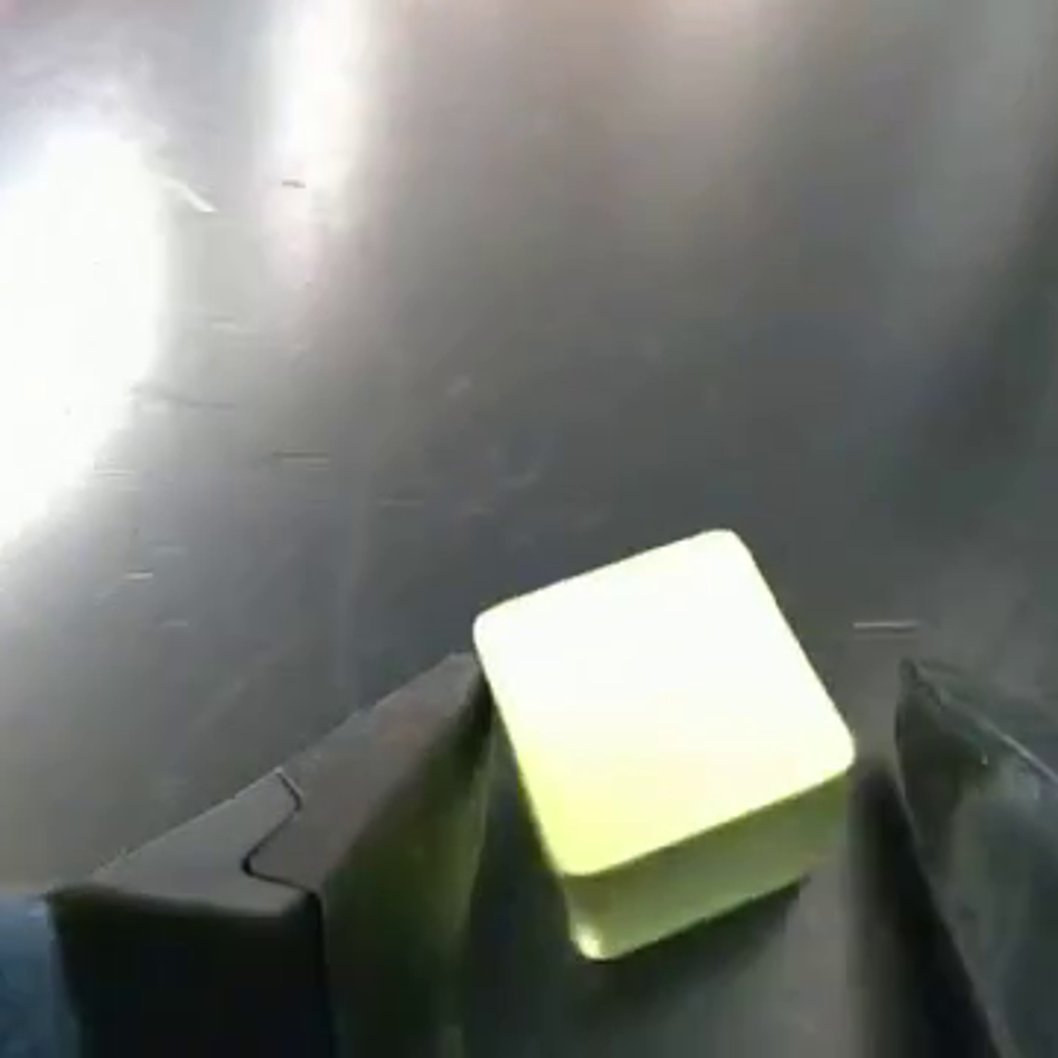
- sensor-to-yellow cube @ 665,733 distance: 3.7 in
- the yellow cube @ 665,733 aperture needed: 1.2 in
